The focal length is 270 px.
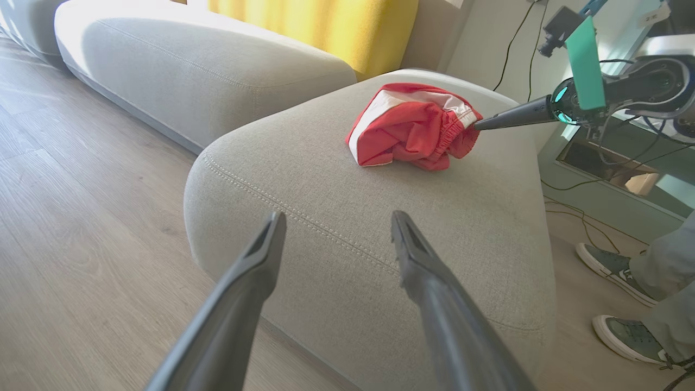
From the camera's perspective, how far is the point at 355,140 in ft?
1.22

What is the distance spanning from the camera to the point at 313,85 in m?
0.79

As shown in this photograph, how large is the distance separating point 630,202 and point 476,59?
92.9 cm

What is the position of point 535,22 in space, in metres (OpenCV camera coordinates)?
(0.803, -0.703, 1.095)

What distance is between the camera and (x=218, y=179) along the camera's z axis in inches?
14.81

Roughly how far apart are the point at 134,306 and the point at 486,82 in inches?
60.32

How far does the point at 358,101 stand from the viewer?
58.2cm

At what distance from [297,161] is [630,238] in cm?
156.2

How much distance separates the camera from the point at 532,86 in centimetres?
119.6

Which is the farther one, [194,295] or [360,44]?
[360,44]

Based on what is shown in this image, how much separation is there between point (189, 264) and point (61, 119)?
0.86 meters

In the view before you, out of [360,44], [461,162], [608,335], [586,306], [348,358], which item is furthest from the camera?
[360,44]

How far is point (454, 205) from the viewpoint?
1.170ft

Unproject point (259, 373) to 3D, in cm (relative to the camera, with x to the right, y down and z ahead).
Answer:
(-15.3, 33.0, 46.5)

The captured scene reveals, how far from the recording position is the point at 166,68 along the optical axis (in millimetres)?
717

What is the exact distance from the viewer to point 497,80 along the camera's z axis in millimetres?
1256

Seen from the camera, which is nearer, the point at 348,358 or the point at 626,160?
the point at 348,358

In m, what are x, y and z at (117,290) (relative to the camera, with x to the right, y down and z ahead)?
(-0.463, 0.208, 0.524)

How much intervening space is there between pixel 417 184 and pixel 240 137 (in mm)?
280

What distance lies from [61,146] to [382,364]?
1128 millimetres

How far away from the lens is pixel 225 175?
0.38 m

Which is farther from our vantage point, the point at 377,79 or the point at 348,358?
the point at 377,79

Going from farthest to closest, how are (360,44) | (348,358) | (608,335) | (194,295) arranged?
(360,44) → (608,335) → (194,295) → (348,358)
